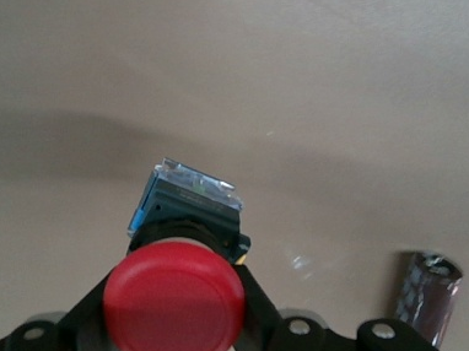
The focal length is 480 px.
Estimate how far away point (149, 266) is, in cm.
12.5
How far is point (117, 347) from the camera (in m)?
0.13
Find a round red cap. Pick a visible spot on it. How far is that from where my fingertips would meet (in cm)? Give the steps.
Where the fingertips would meet: at (181, 288), depth: about 16.4 cm
Round red cap: at (173, 296), depth: about 12.5 cm
Ahead = object depth - fingertip depth = 12.5 - 16.4 = -3.9 cm
Right of the fingertips: about 0.0 cm
Down from the fingertips: about -1.3 cm
Straight-line distance = sqrt(ahead^2 + right^2 + down^2) = sqrt((-3.9)^2 + 0.0^2 + (-1.3)^2) = 4.1 cm
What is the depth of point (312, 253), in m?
0.29
